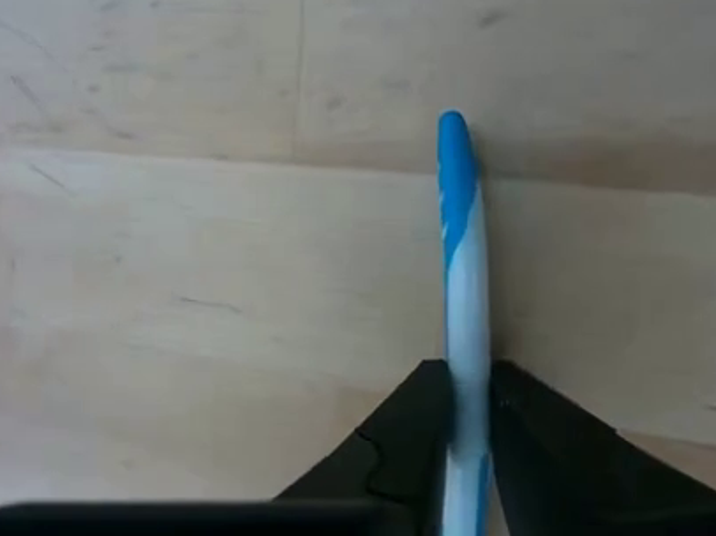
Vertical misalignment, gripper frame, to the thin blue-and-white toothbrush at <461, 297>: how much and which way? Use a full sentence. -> In the eye-in-hand camera, the up/down gap between the gripper's aim and the thin blue-and-white toothbrush at <461, 297> is 0.7 inches up.
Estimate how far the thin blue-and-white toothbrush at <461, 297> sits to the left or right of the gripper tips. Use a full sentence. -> Compared with the fingertips, the thin blue-and-white toothbrush at <461, 297> sits off to the side by 0.1 inches to the left.
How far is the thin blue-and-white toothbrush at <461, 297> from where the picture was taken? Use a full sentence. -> From the look of it, the thin blue-and-white toothbrush at <461, 297> is 3.9 inches from the camera.
